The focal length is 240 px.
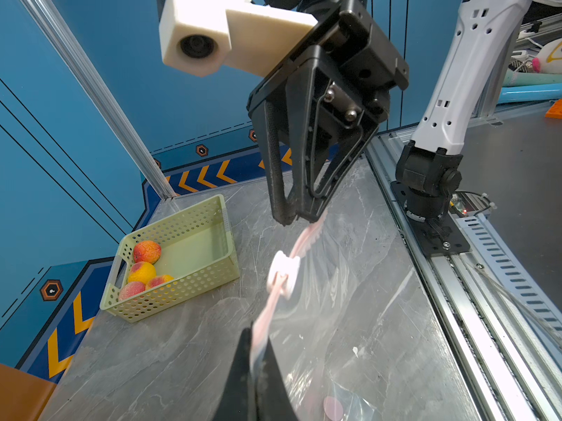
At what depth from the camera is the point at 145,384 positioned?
40.7 centimetres

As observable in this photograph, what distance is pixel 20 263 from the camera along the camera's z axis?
0.430 metres

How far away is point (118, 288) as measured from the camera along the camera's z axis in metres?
0.526

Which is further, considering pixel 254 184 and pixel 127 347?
pixel 254 184

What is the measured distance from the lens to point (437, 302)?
0.406 meters

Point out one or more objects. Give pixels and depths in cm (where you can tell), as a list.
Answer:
- green basket (182, 291): 48.1 cm
- white slider (282, 269)

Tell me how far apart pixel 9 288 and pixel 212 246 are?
404 mm

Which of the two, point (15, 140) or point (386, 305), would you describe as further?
point (15, 140)

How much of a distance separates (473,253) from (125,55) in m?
0.902

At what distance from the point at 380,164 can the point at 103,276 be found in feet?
2.648

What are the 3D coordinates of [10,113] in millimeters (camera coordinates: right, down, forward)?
(-588, -198, 448)

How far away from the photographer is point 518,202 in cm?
49.0

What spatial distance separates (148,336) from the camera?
1.543ft

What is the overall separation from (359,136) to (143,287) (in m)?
0.533

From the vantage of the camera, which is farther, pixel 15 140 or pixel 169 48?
pixel 15 140

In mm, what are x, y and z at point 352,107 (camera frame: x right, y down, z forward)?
(44, -61, 153)

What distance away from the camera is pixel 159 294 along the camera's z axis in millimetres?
467

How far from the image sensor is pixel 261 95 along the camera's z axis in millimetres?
170
